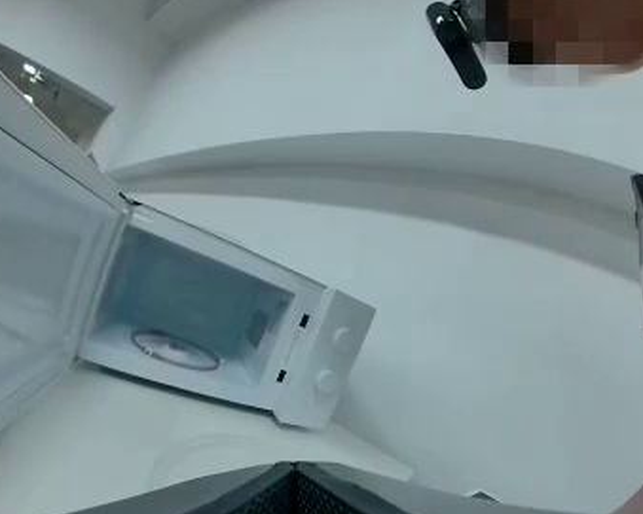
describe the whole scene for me A tilted, wide-angle view shows a white microwave with its door swung open and no food inside, just the turntable. It sits on a white surface by a plain white wall with a ledge that looks curved through the lens. A black object and a pixelated patch are at the top right, and dark gripper parts show at the bottom edge.
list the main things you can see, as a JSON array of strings ["white appliance with two knobs", "open door", "round glass plate", "white wall with a ledge", "white surface", "black object at the top", "dark gripper part at the bottom edge"]
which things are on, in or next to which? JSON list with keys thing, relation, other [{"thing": "turntable", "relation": "in", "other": "microwave"}, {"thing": "microwave", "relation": "on", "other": "white surface"}, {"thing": "knobs", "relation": "on", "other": "front of microwave"}, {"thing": "microwave", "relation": "next to", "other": "white wall"}]
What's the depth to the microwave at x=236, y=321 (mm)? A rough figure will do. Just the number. 639
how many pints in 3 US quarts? 6 pints
